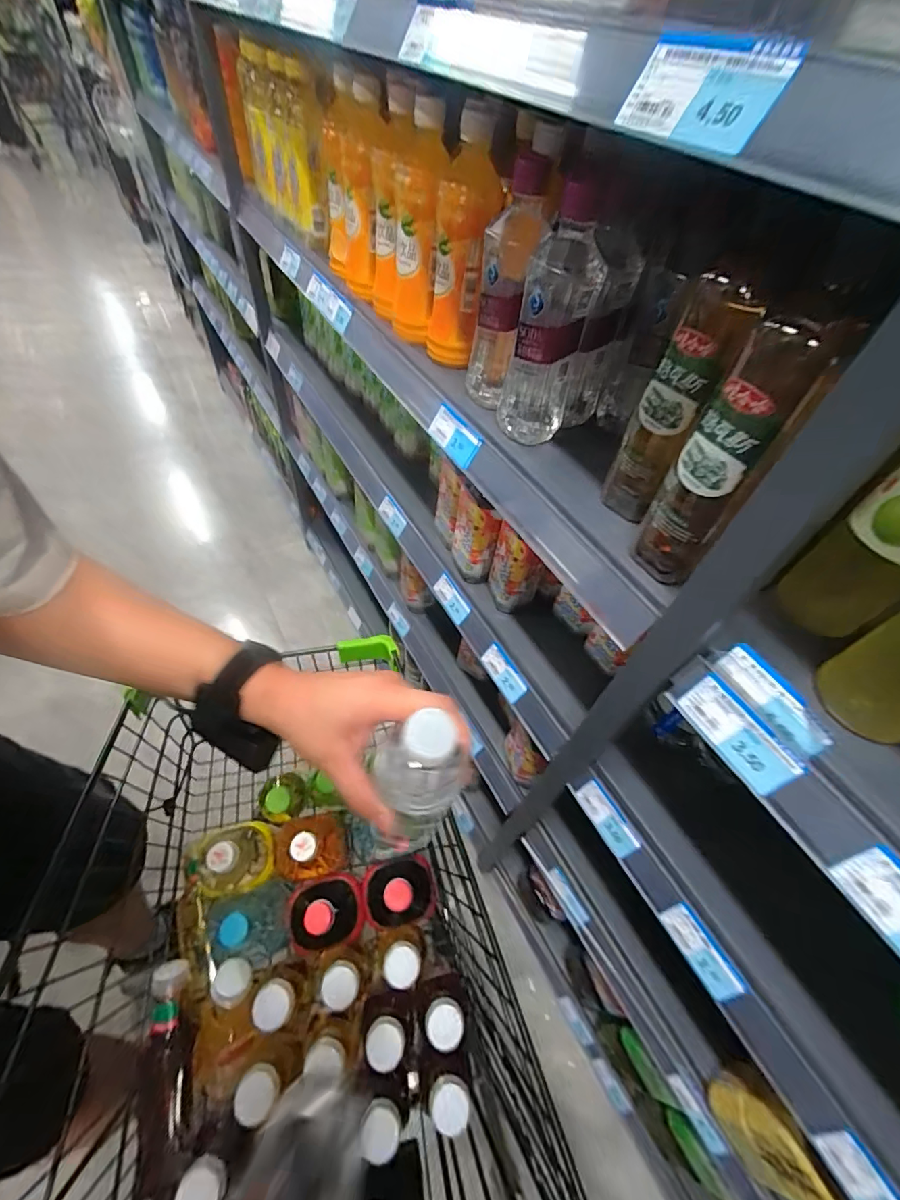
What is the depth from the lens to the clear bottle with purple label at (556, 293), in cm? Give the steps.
Edge pixels: (591, 175), (516, 443)
Real size across the view: about 25.4 cm
Size in pixels = sqrt((591 - 516)^2 + (443 - 175)^2) = 278 px
Focal length: about 470 px
Depth = focal length * real size / size in pixels = 470 * 25.4 / 278 = 42.9 cm
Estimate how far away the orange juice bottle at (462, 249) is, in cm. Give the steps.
Edge pixels: (491, 105), (435, 361)
Real size across the view: about 27.9 cm
Size in pixels = sqrt((491 - 435)^2 + (361 - 105)^2) = 262 px
Depth = focal length * real size / size in pixels = 470 * 27.9 / 262 = 50.0 cm
